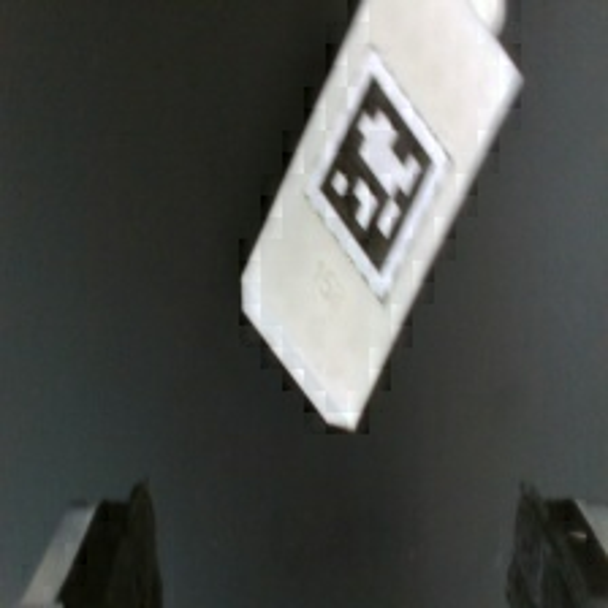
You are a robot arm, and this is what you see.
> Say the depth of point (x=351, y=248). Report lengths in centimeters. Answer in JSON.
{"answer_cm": 10.5}
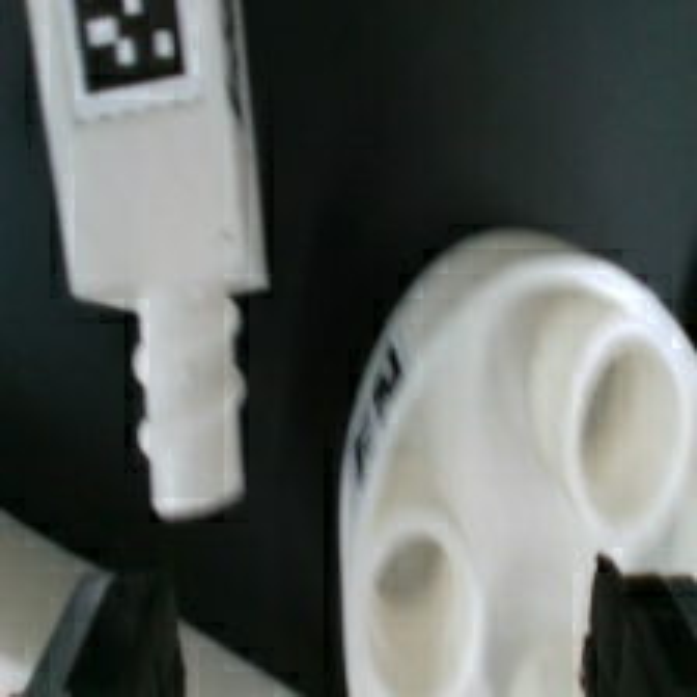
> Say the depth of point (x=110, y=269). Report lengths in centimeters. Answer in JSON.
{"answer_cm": 10.7}
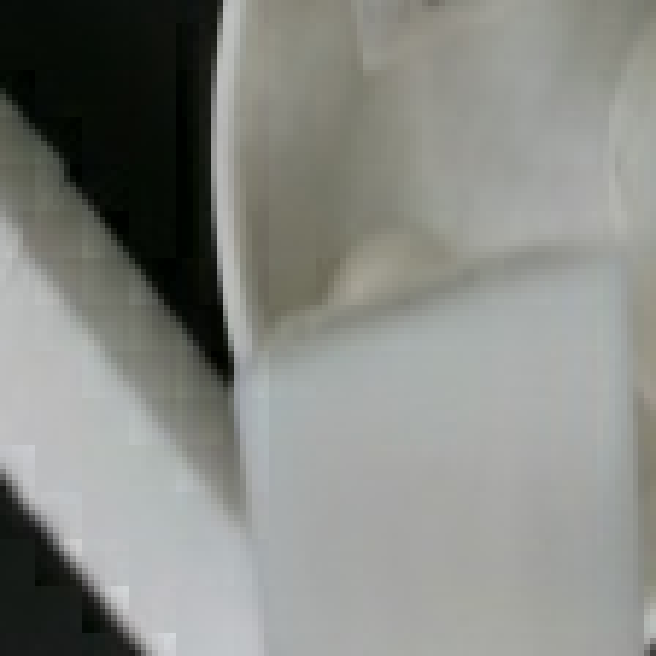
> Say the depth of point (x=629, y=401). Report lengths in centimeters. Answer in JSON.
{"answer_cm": 8.2}
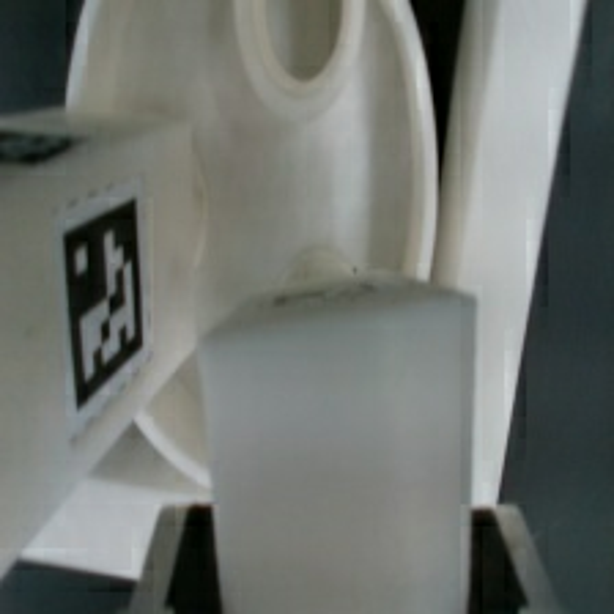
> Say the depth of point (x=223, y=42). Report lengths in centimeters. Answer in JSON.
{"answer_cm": 12.8}
